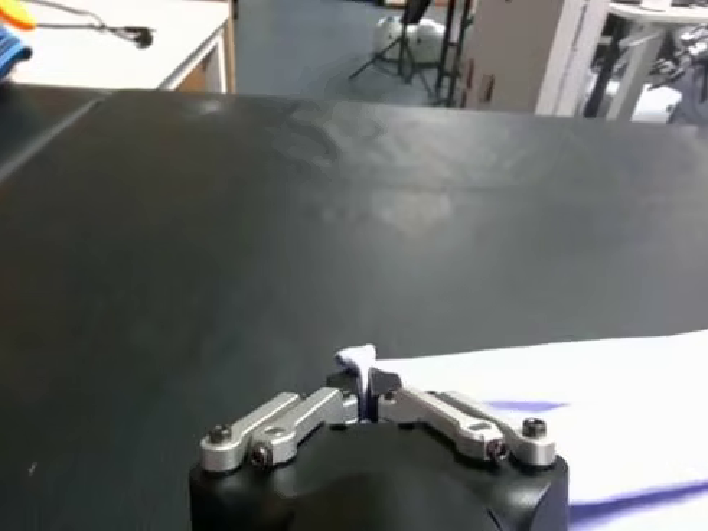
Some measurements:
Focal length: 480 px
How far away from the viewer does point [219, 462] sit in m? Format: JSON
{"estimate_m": 0.149}
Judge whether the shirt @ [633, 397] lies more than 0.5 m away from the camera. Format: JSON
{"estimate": false}
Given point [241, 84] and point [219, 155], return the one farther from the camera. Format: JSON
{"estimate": "point [241, 84]"}
